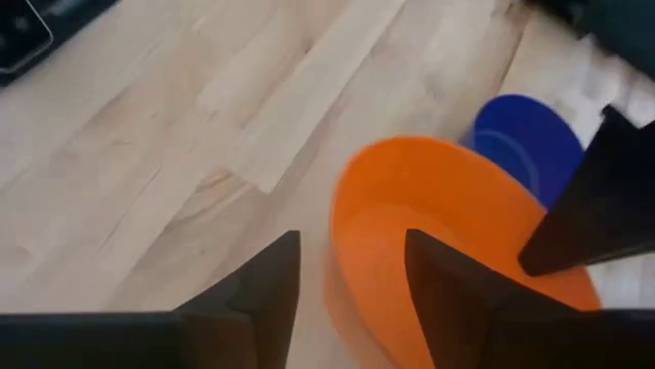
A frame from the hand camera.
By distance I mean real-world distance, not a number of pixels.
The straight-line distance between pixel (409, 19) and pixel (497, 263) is 28.2 centimetres.
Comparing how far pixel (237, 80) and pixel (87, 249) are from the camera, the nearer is pixel (87, 249).
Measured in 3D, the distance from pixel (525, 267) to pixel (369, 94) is 20.1 centimetres.
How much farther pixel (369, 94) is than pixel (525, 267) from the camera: 14.7 centimetres.
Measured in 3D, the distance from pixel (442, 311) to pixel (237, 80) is 25.3 centimetres.
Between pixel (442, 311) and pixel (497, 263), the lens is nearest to pixel (442, 311).
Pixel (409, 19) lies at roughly 35.2 centimetres from the camera.
